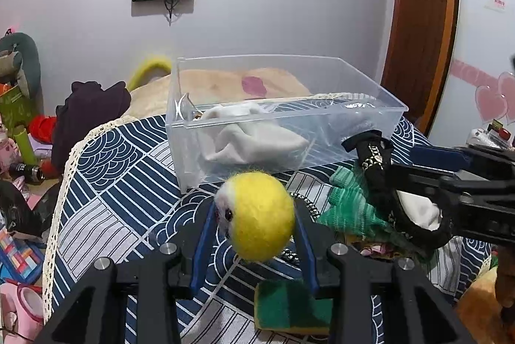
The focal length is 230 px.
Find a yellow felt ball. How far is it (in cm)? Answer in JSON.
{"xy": [260, 218], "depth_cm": 9.7}
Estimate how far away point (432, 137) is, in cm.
112.4
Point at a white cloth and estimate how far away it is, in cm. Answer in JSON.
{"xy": [254, 138], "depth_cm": 18.7}
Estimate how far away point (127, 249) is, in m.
0.15
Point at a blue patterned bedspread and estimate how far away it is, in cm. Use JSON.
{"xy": [124, 190], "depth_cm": 19.5}
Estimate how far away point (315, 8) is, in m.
1.53
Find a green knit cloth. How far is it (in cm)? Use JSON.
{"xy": [350, 209], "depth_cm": 16.6}
